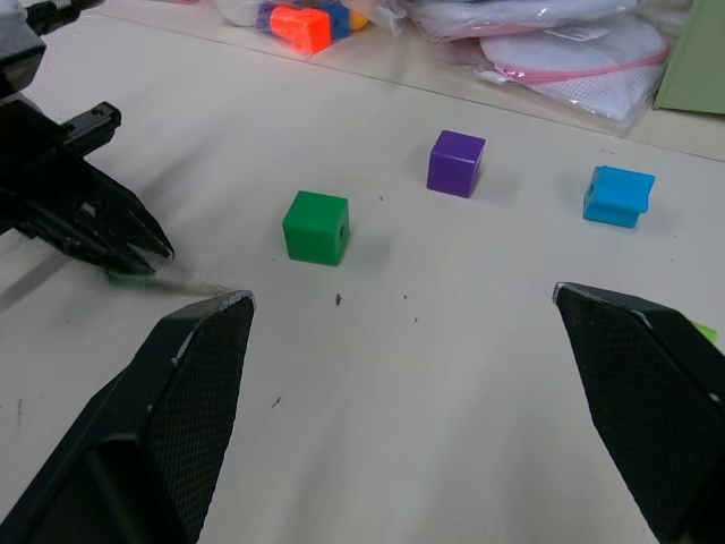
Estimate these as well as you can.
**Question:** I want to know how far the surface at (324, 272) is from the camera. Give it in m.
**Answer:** 0.250 m.

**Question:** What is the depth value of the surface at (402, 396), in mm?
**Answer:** 200 mm.

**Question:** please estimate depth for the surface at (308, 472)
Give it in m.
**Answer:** 0.180 m.

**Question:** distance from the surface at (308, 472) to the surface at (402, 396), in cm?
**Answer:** 5.2 cm.

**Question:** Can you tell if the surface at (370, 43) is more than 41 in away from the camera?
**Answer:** No.

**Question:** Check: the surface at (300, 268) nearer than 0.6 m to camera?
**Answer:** Yes.

